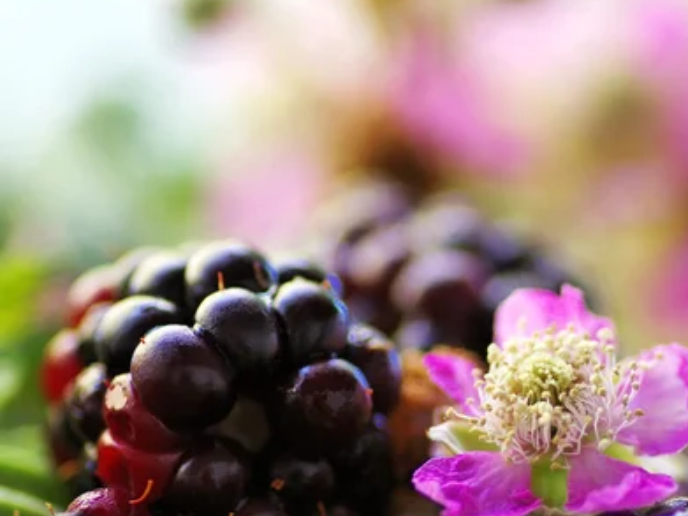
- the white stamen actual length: 0.011 m
